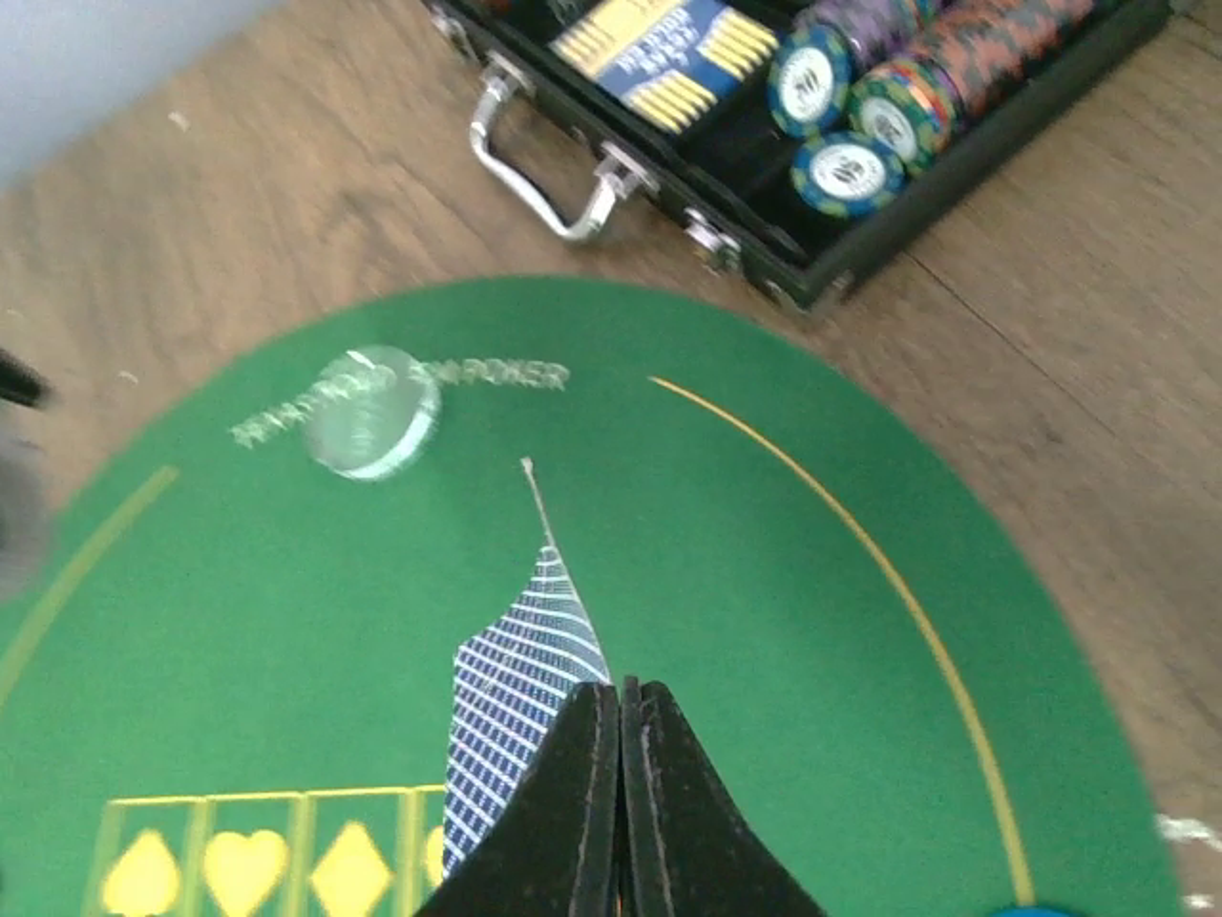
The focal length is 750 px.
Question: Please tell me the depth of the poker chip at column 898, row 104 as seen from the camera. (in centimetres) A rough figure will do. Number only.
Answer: 27

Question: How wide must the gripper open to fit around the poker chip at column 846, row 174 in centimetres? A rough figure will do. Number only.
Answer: 4

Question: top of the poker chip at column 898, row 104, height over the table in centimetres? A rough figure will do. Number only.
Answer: 4

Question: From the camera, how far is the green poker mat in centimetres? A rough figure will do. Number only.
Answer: 30

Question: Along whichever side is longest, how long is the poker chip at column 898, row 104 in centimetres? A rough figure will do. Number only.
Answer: 4

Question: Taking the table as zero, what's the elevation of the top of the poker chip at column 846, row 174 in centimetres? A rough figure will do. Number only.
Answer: 2

